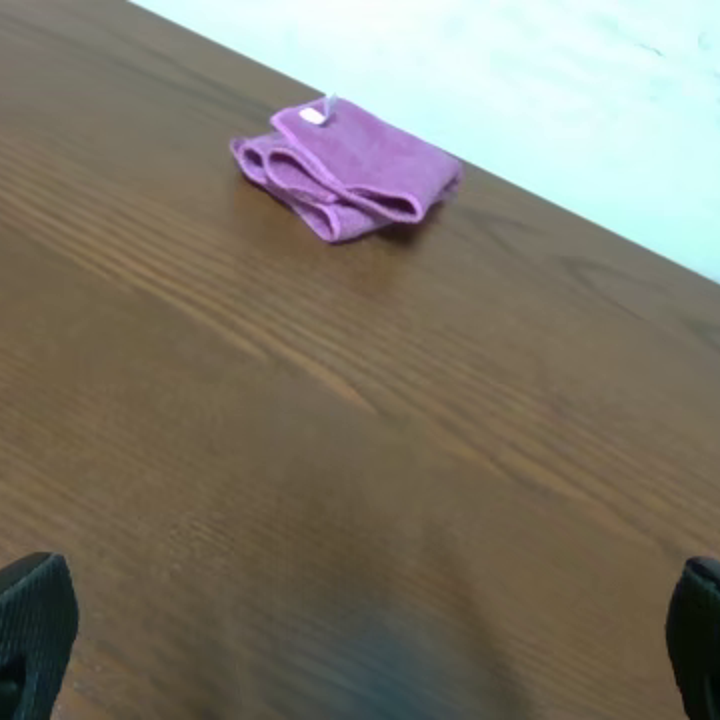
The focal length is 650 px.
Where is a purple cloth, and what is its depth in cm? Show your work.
Pixel: (359, 177)
Edges: (265, 134), (423, 216)
Size in pixels = sqrt((423 - 265)**2 + (216 - 134)**2) = 178 px
True size ~ 11.9 cm
Depth = focal length * true size / size in pixels = 650 * 11.9 / 178 = 43.5 cm
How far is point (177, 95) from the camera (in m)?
0.506
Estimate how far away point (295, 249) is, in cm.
41.0
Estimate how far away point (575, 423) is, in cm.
37.8
